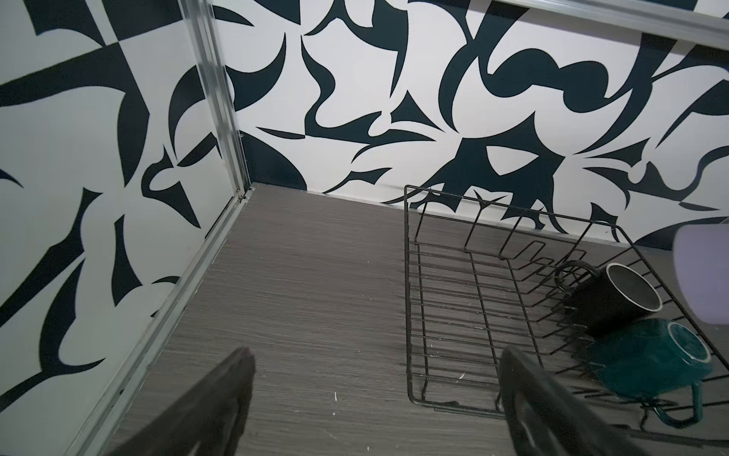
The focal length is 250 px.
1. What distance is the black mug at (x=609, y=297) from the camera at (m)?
0.397 m.
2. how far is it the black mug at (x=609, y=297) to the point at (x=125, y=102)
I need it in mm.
710 mm.
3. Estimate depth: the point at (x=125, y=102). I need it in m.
0.295 m.
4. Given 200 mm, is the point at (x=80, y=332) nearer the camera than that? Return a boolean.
False
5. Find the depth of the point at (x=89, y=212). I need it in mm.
272 mm.
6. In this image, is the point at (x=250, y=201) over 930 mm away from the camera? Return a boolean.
False
